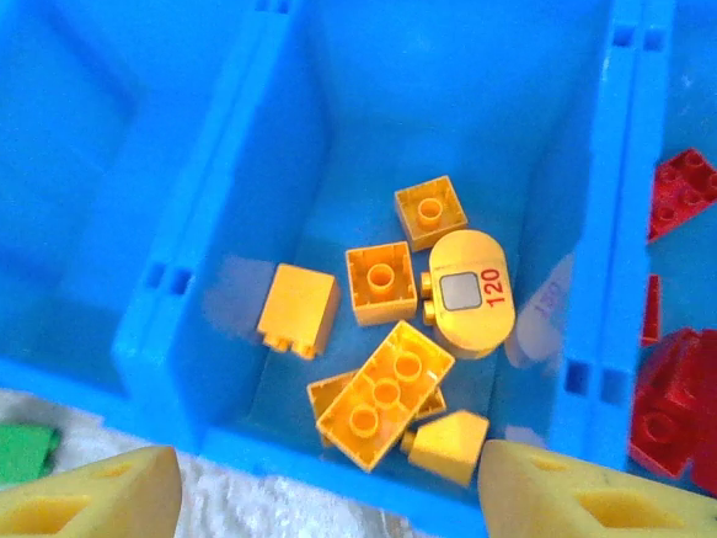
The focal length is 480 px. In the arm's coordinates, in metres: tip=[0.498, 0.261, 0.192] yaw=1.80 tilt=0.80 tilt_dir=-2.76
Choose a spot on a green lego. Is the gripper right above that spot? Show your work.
Green lego: at (19, 449)
Spot straight below the gripper: (372, 461)
Error right in the image ≈ -0.197 m
Error up in the image ≈ 0.008 m
Image right, in the arm's axes = (cos(yaw), sin(yaw)) = (cos(1.80), sin(1.80)) = (-0.227, 0.974)
Image up, in the arm's axes = (-sin(yaw), cos(yaw)) = (-0.974, -0.227)
Move = error right × image right + error up × image up = -0.197 × (-0.227, 0.974) + 0.008 × (-0.974, -0.227) = (0.037, -0.194) m
New position = tip + move = (0.498, 0.261) + (0.037, -0.194) = (0.535, 0.067) m
Length of the move = √(0.037² + (-0.194)²) = 0.197 m
Lined up (within 0.02 m)? 0.197 ≥ 0.02, so no
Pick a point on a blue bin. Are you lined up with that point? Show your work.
Blue bin: at (133, 158)
Spot straight below the gripper: (372, 461)
Error right in the image ≈ -0.160 m
Error up in the image ≈ 0.202 m
Image right, in the arm's axes = (cos(yaw), sin(yaw)) = (cos(1.80), sin(1.80)) = (-0.227, 0.974)
Image up, in the arm's axes = (-sin(yaw), cos(yaw)) = (-0.974, -0.227)
Move = error right × image right + error up × image up = -0.160 × (-0.227, 0.974) + 0.202 × (-0.974, -0.227) = (-0.160, -0.202) m
New position = tip + move = (0.498, 0.261) + (-0.160, -0.202) = (0.338, 0.059) m
Length of the move = √((-0.160)² + (-0.202)²) = 0.258 m
Lined up (within 0.02 m)? 0.258 ≥ 0.02, so no
